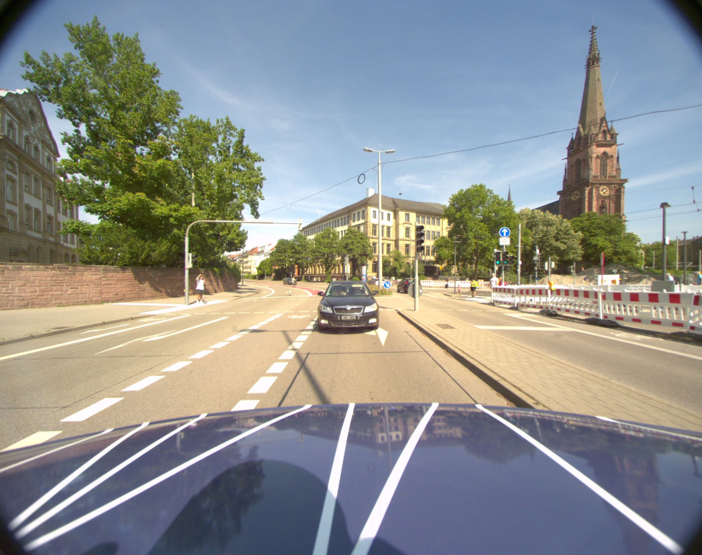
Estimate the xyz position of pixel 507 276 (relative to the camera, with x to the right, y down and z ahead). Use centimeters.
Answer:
(3236, -89, 5140)

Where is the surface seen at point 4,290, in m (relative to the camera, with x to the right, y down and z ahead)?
(-16.37, 0.47, 11.60)

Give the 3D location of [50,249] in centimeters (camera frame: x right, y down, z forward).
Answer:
(-4044, -413, 3305)

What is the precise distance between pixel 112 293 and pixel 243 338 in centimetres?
1442

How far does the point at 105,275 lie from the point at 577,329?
23.4m

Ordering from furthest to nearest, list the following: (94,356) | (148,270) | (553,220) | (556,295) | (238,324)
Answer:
(553,220), (148,270), (556,295), (238,324), (94,356)

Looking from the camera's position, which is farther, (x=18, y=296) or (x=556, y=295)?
(x=18, y=296)

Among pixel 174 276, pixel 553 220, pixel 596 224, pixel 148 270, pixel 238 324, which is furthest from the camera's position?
pixel 596 224

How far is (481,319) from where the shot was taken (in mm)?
9668

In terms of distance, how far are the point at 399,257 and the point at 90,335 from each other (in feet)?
175

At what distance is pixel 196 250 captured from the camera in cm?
2104

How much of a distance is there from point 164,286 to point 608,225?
9186cm

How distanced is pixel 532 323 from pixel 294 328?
8.37m

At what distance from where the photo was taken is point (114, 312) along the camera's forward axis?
12622 mm

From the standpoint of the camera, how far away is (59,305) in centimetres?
1318

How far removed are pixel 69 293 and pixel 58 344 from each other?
32.5 feet

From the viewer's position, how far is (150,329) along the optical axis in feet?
28.3

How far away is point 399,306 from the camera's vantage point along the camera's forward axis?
13.7m

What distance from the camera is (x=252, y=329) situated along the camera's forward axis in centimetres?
818

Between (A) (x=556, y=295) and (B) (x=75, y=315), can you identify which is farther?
(B) (x=75, y=315)

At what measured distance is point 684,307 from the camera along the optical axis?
6.19 metres

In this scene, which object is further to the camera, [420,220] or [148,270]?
[420,220]

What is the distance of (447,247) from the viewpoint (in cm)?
5197
